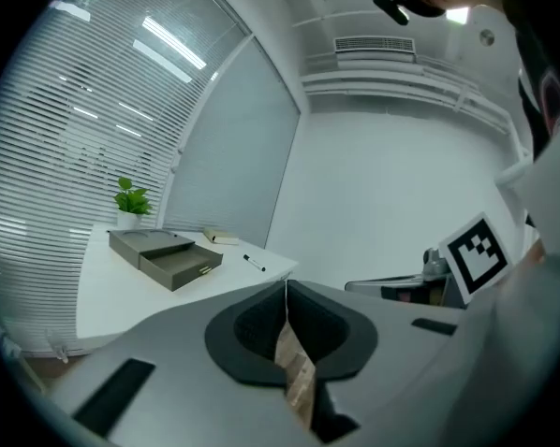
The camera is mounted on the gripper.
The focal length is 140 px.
**At what distance from the camera does the surface at (242, 255) appear, in cm? Just the number.**
65.3

**At what distance from the camera does the surface at (383, 150) appear, in cm? Just the number.**
130.7

**At what distance from the camera does the surface at (327, 244) appear, in cm? Just the number.**
144.9

**At what distance from the camera does the surface at (414, 219) appear, in cm? Just the number.**
115.6

**At what distance from the camera does the surface at (163, 227) appear, in cm? Just the number.**
65.3

**At what distance from the camera does the surface at (316, 122) appear, in cm? Just the number.**
161.5

